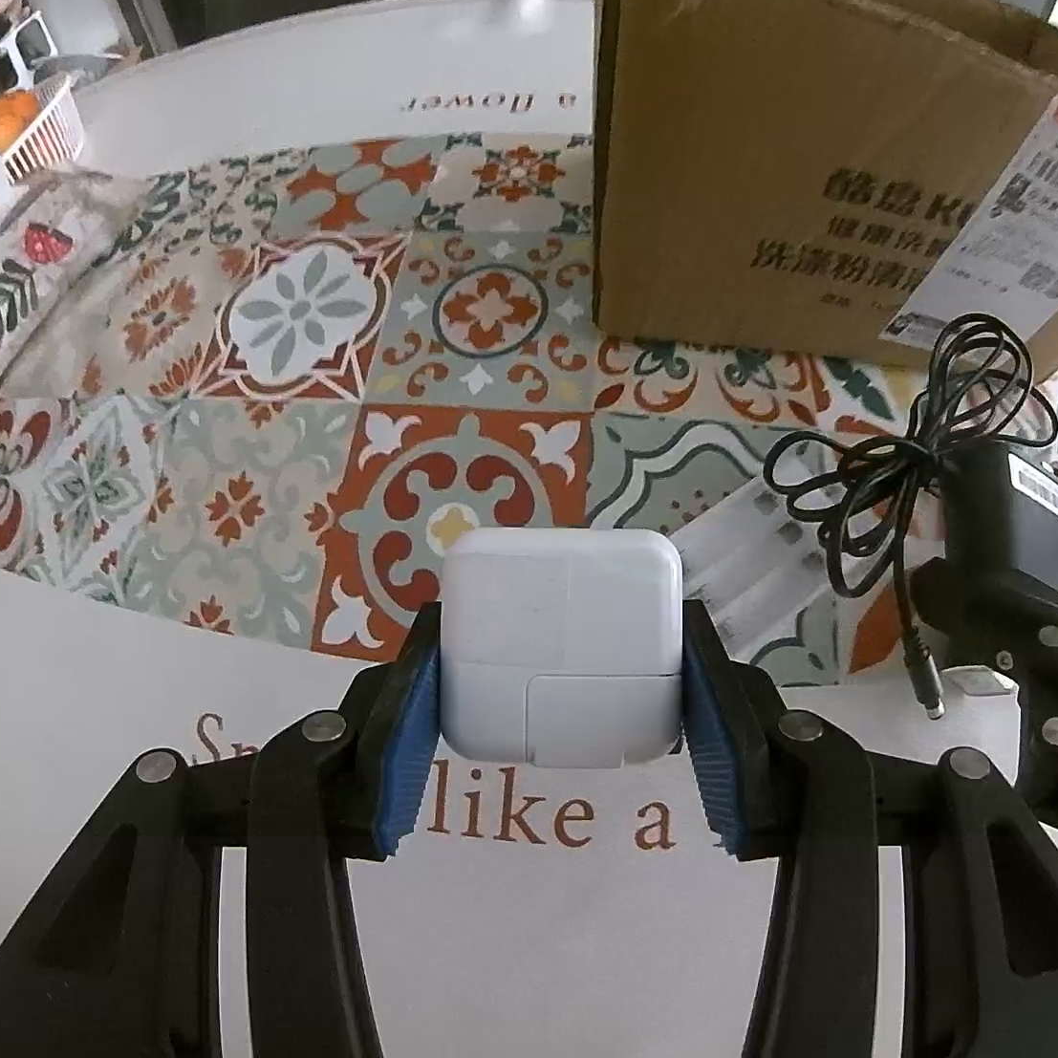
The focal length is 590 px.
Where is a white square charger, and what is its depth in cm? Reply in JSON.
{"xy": [560, 654], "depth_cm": 9.9}
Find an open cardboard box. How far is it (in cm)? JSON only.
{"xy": [835, 173], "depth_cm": 14.7}
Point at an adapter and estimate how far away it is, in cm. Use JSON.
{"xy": [1022, 527], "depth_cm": 11.5}
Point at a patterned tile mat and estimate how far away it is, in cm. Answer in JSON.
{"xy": [300, 393], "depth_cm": 23.3}
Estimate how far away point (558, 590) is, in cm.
10.2
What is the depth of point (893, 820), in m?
0.06
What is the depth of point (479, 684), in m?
0.10
